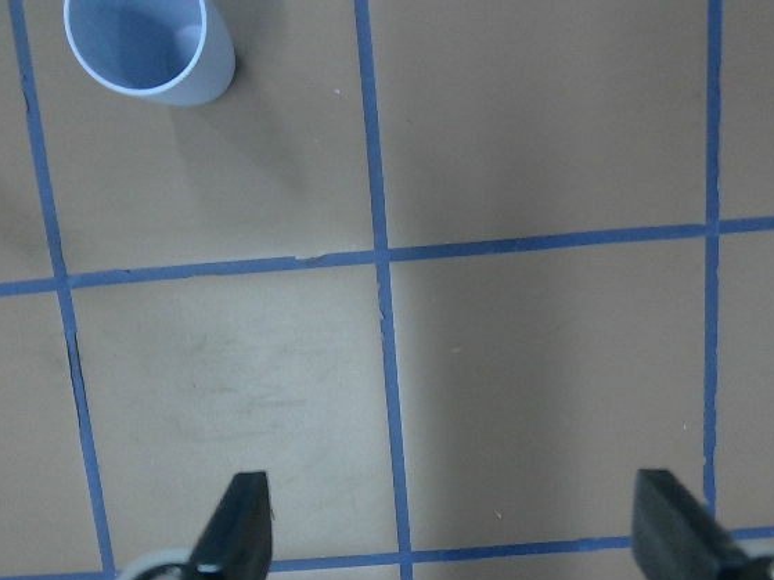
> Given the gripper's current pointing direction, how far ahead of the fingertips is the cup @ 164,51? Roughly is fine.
327 mm
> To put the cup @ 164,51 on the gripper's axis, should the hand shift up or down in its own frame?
up
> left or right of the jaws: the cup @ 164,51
left
